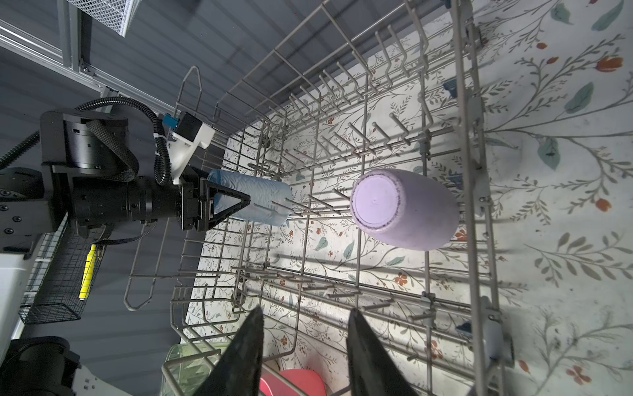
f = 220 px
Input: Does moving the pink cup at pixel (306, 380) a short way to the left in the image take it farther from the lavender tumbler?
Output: Yes.
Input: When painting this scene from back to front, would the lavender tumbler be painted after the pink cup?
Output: Yes.
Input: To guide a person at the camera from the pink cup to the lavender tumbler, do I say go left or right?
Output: Right.
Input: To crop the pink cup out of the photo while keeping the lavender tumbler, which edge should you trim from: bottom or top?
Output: Bottom.
